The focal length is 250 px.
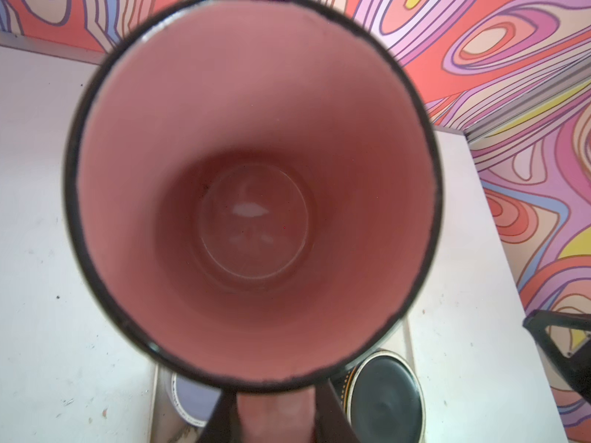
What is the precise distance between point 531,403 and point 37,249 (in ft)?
2.800

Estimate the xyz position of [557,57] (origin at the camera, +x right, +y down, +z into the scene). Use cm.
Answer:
(52.3, -31.0, 53.9)

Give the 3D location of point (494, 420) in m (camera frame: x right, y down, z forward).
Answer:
(0.352, 0.333, 0.479)

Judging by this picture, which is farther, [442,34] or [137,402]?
[442,34]

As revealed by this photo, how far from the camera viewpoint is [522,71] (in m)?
0.562

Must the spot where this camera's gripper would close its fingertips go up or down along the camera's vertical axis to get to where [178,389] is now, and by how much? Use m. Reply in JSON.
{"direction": "down", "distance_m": 0.084}

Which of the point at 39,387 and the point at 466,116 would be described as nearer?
the point at 39,387

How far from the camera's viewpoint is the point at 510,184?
0.683 metres

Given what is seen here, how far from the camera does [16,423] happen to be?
21.3cm

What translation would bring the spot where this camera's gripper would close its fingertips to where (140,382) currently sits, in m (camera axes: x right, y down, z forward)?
(-0.163, 0.116, 0.167)

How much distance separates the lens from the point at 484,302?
21.82 inches

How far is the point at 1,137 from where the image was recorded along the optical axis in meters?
0.257

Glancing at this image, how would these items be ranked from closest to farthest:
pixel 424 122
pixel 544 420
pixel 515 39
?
1. pixel 424 122
2. pixel 515 39
3. pixel 544 420

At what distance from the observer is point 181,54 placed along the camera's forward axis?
58 millimetres

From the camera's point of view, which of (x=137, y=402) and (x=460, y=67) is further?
(x=460, y=67)

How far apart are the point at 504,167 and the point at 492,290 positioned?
0.320 m

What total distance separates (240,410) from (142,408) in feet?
0.932

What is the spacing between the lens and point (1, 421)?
0.685 ft

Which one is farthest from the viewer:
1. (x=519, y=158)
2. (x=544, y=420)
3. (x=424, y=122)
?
(x=519, y=158)

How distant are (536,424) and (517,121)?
2.055 feet

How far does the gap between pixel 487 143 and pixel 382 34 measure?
1.636 ft

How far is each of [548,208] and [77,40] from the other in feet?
3.159

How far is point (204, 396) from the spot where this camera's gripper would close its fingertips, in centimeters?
16.6

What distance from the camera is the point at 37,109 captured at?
28.0cm

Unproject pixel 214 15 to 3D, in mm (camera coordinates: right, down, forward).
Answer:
(-19, -44, 55)

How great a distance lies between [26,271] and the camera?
240 mm

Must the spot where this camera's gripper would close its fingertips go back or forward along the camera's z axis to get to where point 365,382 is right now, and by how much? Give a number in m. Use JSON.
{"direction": "forward", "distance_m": 0.165}
